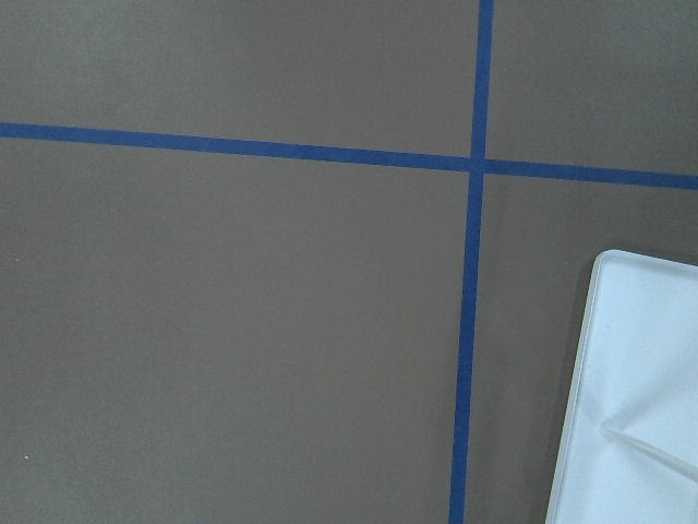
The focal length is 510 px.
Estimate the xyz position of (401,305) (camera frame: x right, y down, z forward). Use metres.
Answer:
(0.036, 0.027, 0.348)

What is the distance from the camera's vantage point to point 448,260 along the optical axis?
1.147 feet

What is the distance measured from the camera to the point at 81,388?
0.344 meters

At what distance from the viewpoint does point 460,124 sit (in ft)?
1.160

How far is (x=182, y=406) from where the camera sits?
0.344m

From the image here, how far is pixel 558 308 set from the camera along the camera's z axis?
34.9cm

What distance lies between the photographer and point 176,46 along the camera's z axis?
1.160ft

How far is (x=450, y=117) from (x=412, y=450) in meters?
0.230

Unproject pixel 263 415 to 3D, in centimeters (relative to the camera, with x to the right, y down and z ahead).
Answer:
(-5.8, 10.2, 34.4)

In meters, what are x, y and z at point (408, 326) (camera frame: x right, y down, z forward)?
(0.040, 0.042, 0.348)

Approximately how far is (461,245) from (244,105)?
0.179 meters

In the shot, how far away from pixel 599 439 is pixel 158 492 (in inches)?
11.81

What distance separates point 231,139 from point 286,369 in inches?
6.42

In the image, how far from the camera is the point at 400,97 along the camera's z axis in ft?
1.161

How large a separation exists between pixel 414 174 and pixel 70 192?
0.781 ft

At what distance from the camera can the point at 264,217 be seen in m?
0.350

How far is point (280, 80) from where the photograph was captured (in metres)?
0.353

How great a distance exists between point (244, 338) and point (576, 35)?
314 mm
